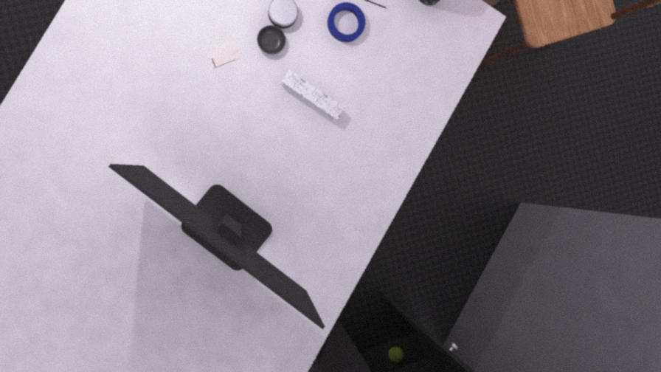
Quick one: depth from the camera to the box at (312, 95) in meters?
approx. 1.50 metres
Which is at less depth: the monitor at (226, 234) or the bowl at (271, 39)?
the monitor
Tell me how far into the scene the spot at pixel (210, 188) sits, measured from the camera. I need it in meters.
approx. 1.48 metres
